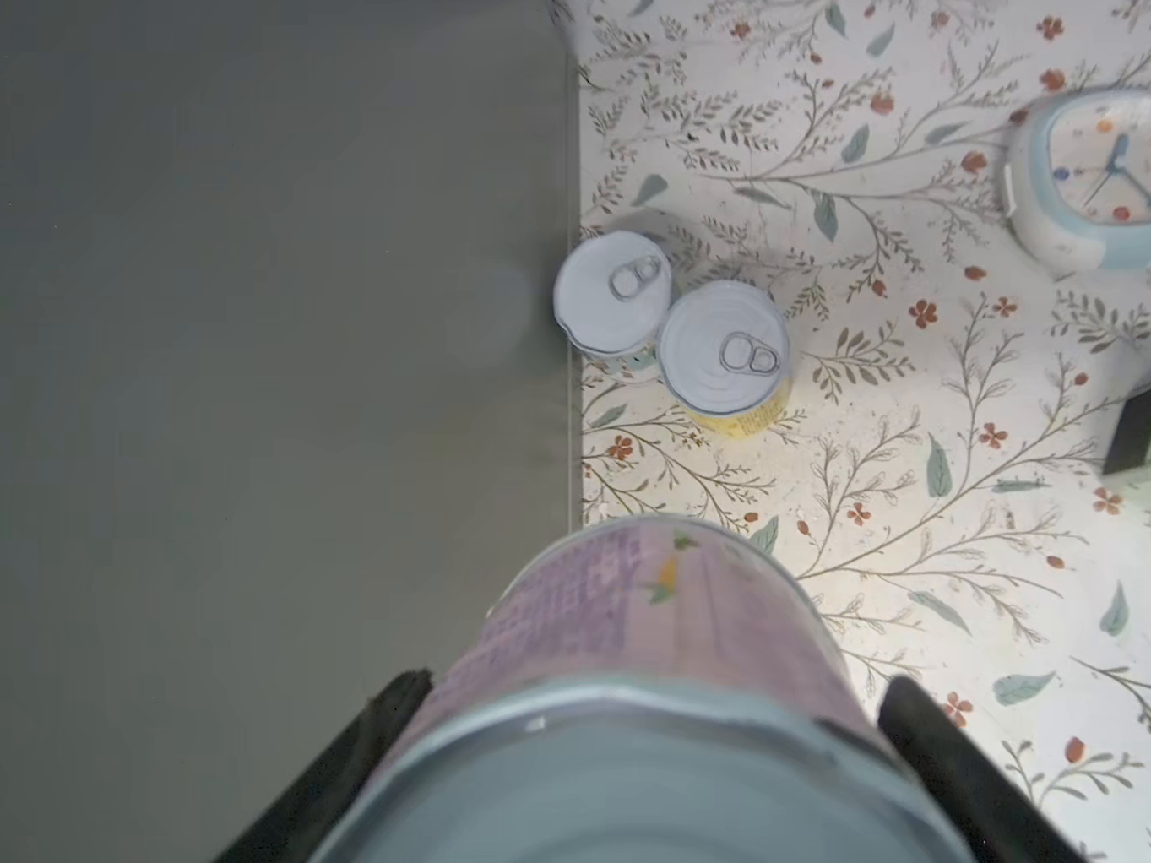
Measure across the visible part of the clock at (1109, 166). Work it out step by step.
Physical size ≈ 10.1 cm
Opposite edges: (1105, 90), (1115, 268)
Apparent size = √((1115 - 1105)² + (268 - 90)²) = 178 px
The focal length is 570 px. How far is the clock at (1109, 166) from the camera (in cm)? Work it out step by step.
Depth = focal length × physical size / apparent size = 570 × 10.1 / 178 = 32.3 cm
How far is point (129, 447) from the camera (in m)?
0.12
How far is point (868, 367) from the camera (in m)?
0.36
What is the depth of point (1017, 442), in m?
0.33
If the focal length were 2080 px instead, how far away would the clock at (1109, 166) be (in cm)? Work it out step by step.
Depth = focal length × physical size / apparent size = 2080 × 10.1 / 178 = 118.0 cm
